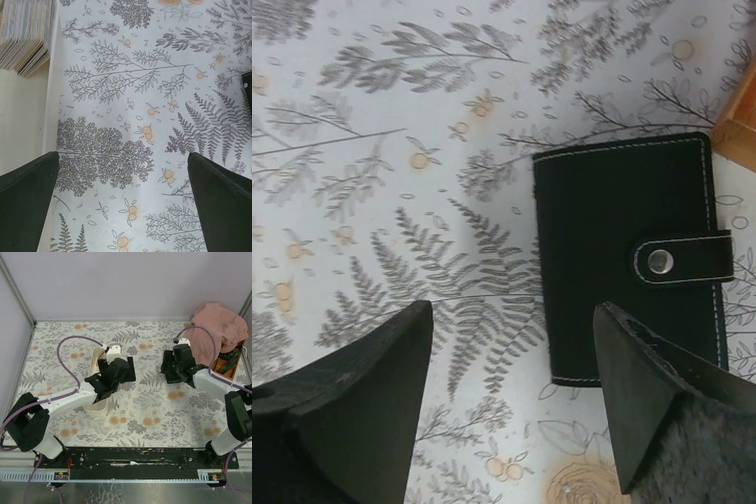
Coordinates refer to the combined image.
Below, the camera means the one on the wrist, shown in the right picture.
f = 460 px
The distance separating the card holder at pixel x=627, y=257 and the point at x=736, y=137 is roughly 0.061 m.
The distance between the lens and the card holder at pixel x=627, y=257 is 0.190 m.
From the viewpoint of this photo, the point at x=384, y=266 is 0.240 m away.
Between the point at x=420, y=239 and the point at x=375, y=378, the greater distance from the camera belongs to the point at x=420, y=239.
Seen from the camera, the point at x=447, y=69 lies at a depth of 0.228 m.
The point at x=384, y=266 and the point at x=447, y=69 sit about 0.106 m from each other.
